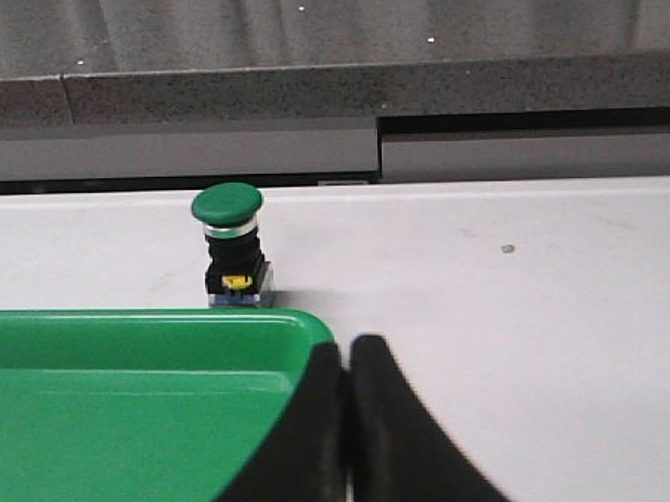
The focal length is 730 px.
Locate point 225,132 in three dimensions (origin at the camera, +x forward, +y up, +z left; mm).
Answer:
(549, 89, 83)

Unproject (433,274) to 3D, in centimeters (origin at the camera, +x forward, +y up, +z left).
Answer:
(45.0, -1.4, -6.0)

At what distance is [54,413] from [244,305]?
107 millimetres

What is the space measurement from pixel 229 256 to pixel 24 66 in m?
0.280

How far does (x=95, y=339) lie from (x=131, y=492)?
0.095 m

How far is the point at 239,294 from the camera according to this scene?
0.400 m

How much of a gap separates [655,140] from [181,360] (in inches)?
14.28

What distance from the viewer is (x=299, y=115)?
0.519m

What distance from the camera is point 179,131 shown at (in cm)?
55.0

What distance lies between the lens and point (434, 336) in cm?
40.1

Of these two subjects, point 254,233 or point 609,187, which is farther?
point 609,187

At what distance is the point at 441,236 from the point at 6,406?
0.273 m

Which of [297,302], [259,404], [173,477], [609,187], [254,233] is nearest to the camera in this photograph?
[173,477]

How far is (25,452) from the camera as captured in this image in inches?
13.88

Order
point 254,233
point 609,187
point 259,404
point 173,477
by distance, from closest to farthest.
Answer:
1. point 173,477
2. point 259,404
3. point 254,233
4. point 609,187

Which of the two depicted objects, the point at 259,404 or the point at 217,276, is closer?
the point at 259,404

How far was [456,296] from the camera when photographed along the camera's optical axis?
42.9cm

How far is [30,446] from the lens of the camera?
35.6 centimetres

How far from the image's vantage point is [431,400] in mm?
362

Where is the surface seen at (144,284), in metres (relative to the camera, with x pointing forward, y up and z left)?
(0.466, -0.021, 0.120)

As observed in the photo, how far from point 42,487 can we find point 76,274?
6.98 inches

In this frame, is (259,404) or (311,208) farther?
(311,208)

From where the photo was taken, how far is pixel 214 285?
0.402 m
